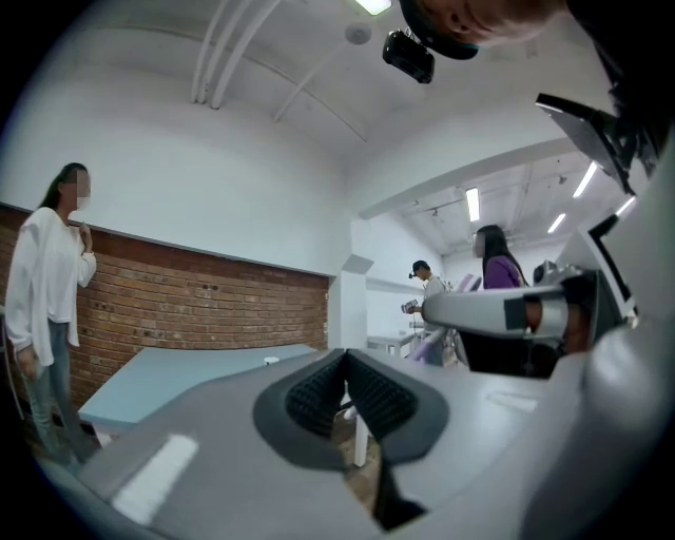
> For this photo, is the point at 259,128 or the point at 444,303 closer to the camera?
point at 444,303
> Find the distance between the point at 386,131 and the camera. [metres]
1.52
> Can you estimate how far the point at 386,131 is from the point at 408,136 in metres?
0.38
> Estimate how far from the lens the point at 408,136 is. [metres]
1.30
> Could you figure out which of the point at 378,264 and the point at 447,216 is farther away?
point at 447,216
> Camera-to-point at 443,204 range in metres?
2.94
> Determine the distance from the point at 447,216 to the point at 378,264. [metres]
2.71
